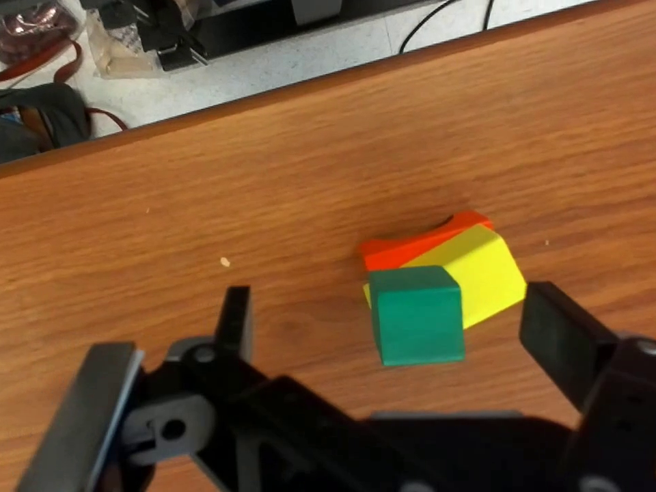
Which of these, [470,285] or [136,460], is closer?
[136,460]

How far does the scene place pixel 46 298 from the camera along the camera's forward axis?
269 millimetres

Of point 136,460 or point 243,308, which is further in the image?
point 243,308

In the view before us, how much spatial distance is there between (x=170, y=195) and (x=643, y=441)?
0.735ft

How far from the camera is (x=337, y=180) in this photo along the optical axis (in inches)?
9.94

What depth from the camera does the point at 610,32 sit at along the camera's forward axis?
0.236 m

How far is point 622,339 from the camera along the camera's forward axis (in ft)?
0.414

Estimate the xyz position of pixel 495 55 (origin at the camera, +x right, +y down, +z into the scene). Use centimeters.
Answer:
(7.8, -8.9, 23.8)

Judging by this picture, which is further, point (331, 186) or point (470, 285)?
point (331, 186)

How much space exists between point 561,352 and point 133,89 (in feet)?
3.263

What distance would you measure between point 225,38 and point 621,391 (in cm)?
91.3

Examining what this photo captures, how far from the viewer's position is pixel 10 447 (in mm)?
291

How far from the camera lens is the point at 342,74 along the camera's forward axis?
0.243 m

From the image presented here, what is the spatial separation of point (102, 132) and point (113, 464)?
3.318ft

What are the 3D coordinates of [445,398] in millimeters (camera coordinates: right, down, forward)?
(66, 86, 286)

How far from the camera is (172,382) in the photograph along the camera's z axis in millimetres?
110

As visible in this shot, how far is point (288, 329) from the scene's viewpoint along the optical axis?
0.898 feet

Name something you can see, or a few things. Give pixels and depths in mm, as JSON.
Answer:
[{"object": "green block", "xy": [419, 326], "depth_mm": 167}, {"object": "yellow block", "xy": [482, 276], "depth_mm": 199}]
